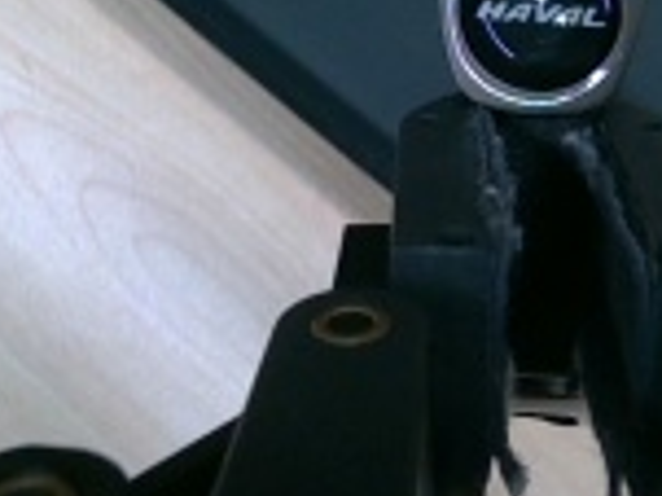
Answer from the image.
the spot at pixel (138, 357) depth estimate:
0.27 m.
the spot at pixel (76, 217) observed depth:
0.27 m.
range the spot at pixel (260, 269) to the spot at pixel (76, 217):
0.05 m.
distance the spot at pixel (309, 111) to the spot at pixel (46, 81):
0.08 m.
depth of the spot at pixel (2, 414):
0.28 m.
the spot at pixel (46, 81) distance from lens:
0.27 m.
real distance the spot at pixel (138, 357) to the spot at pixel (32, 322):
0.03 m.
